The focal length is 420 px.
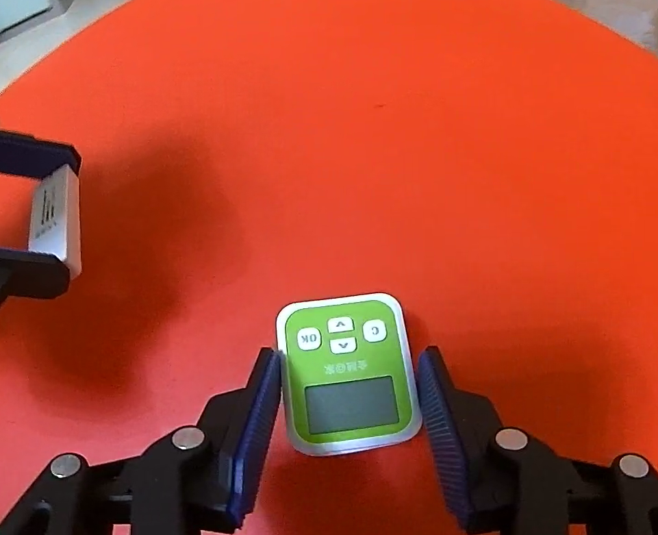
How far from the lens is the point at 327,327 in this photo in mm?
126

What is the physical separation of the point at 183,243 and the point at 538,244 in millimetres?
160

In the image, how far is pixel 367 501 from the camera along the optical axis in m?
0.129

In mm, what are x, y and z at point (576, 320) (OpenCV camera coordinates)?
(103, 23, 154)

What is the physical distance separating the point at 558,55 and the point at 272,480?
0.311 meters

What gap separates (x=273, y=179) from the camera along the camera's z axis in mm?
197

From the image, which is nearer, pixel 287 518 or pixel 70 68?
pixel 287 518

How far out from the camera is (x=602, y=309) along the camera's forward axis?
15.5 cm

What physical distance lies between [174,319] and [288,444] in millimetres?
69

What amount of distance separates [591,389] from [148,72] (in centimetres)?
31.6

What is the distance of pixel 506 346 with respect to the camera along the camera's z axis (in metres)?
0.152

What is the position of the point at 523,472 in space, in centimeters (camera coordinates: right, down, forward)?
(3.5, 3.8, 6.5)

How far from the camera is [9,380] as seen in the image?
0.154 m

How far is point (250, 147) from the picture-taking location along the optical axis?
20.8 centimetres

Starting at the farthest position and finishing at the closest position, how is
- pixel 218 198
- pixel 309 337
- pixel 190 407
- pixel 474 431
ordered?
pixel 218 198 → pixel 190 407 → pixel 309 337 → pixel 474 431

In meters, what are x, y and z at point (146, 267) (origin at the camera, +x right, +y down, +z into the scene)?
(-0.083, 0.000, 0.178)

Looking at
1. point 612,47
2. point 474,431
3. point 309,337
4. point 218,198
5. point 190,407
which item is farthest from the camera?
point 612,47

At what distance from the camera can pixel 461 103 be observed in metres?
0.217

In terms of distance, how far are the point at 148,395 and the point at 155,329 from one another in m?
0.028

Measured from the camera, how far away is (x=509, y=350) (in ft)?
0.495

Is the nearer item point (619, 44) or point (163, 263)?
point (163, 263)

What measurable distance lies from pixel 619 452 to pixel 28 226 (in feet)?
1.020

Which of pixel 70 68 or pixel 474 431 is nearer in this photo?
pixel 474 431
